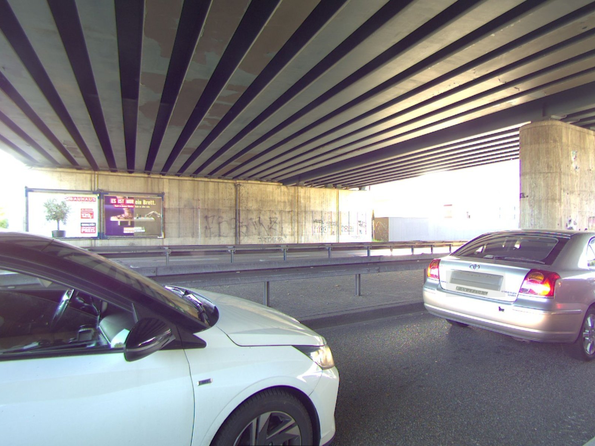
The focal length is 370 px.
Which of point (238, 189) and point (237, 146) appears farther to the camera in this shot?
point (238, 189)

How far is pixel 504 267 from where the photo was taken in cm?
429

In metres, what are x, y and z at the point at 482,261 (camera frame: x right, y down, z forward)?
(2.19, 0.44, 4.46)

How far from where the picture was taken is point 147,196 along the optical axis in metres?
23.8

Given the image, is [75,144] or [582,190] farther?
[75,144]

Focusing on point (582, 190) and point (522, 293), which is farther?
point (582, 190)

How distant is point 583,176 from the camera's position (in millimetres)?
13842

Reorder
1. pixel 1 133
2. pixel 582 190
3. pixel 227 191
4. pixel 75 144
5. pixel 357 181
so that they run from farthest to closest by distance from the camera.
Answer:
pixel 357 181 → pixel 227 191 → pixel 75 144 → pixel 1 133 → pixel 582 190

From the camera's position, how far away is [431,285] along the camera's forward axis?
4953mm

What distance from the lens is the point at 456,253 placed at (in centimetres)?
492

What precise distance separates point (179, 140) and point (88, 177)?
6901 mm

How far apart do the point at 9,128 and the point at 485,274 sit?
16987mm

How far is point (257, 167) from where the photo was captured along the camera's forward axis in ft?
80.8

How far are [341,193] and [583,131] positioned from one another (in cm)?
2037

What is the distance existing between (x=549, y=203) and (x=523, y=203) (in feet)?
2.38

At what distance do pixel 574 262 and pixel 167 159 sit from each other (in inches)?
969

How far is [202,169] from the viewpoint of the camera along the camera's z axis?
25040 mm

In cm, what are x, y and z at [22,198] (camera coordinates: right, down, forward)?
(-1565, -135, 2009)

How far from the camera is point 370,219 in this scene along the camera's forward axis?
3571 centimetres

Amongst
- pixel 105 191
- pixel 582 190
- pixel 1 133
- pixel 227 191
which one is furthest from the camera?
pixel 227 191

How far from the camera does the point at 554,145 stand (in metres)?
12.6

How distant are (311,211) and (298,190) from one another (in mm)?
2054

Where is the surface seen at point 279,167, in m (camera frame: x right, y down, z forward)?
(-1.23, -3.67, 25.21)
